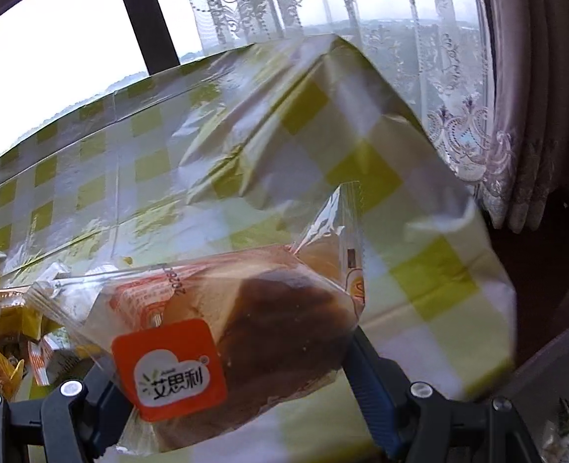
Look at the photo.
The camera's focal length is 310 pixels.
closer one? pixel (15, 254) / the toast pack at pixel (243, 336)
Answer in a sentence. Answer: The nearer to the camera, of pixel (15, 254) and the toast pack at pixel (243, 336), is the toast pack at pixel (243, 336).
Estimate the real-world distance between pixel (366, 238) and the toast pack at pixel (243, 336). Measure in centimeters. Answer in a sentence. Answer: Measured in 3D, the distance from pixel (366, 238) to the toast pack at pixel (243, 336) is 19.4 centimeters.
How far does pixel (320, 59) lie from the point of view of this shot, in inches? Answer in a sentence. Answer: Pixel (320, 59) sits 11.6 inches from the camera.
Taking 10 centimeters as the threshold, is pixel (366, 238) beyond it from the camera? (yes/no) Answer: yes
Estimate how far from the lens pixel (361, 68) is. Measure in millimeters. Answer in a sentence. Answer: The range from the camera to pixel (361, 68) is 276 millimeters.
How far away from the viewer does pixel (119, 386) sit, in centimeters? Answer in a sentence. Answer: Seen from the camera, pixel (119, 386) lies at a depth of 6.7 centimeters.
